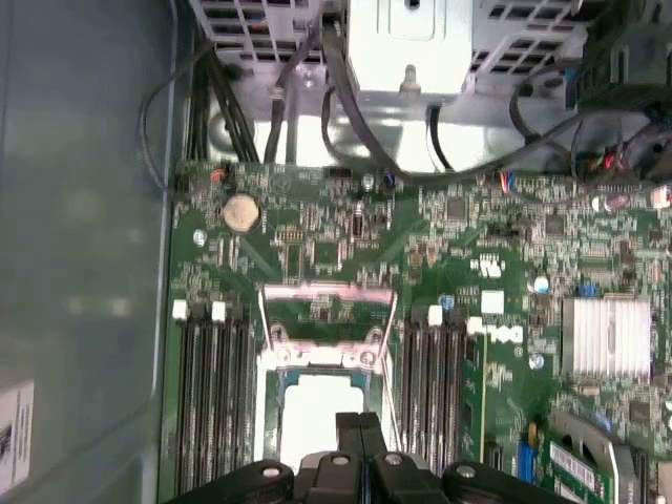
(1) What distance is the spot at pixel (206, 478) from the camera at in m? Round it.
Solution: 0.23
(2) How far off is the spot at pixel (172, 28) from whoever took this picture in m? Round it.
Solution: 0.23
(3) How far is the cpu @ (320, 415) from the spot at pixel (206, 478) in m? Round it.
Solution: 0.07
